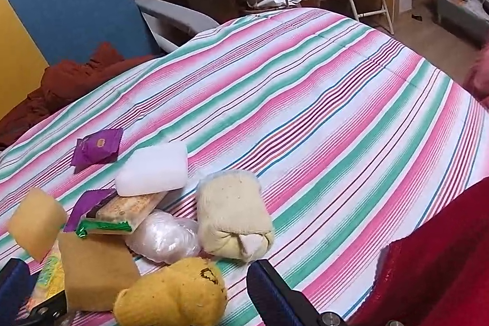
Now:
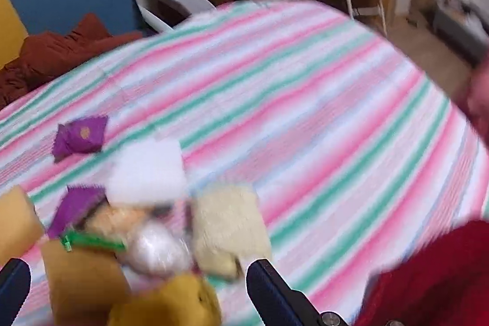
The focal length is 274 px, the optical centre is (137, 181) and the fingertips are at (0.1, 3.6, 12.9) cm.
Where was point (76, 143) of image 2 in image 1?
[94, 153]
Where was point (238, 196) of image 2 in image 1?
[239, 182]
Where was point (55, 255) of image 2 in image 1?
[69, 248]
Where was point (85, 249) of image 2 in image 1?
[97, 238]
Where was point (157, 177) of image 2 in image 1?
[162, 171]
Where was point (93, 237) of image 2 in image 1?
[103, 223]
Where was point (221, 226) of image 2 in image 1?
[224, 210]
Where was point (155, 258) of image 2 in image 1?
[161, 242]
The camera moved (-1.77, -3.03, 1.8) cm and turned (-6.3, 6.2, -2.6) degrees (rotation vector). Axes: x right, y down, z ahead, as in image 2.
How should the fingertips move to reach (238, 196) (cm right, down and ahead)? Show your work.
In image 1: (239, 182)
Lens distortion: small
With the camera's turn undone = (239, 182) rotated by (6.3, -6.2, 2.6) degrees = (207, 156)
Shift in y = 156 − 196 = -40 px
Pixels from centre = 156 − 181 = -25 px
Depth = (focal length × move down − pixels from centre × move ahead) ÷ shift = (274 × (-3.03) − (-25) × 1.8) ÷ (-40) = (-830.22 − (-45)) ÷ (-40) = -785.22 ÷ (-40) = 19.6 cm
Right of the camera ≈ 7.6 cm
Down from the camera ≈ 1.1 cm
Offset = (right, down, depth) − fingertips = (7.6, 1.1, 19.6) − (0.1, 3.6, 12.9) = (7.5, -2.5, 6.7) cm
Between the fingers? no
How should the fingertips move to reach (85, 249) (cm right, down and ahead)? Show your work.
In image 1: (97, 238)
Lens distortion: small
With the camera's turn undone = (97, 238) rotated by (6.3, -6.2, 2.6) degrees = (65, 205)
Shift in y = 205 − 249 = -44 px
Pixels from centre = 205 − 181 = 24 px
Depth = (focal length × move down − pixels from centre × move ahead) ÷ shift = (274 × (-3.03) − 24 × 1.8) ÷ (-44) = (-830.22 − 43.2) ÷ (-44) = -873.42 ÷ (-44) = 19.9 cm
Right of the camera ≈ -3.9 cm
Down from the camera ≈ 5.0 cm
Offset = (right, down, depth) − fingertips = (-3.9, 5.0, 19.9) − (0.1, 3.6, 12.9) = (-4.0, 1.4, 7.0) cm
Between the fingers? no
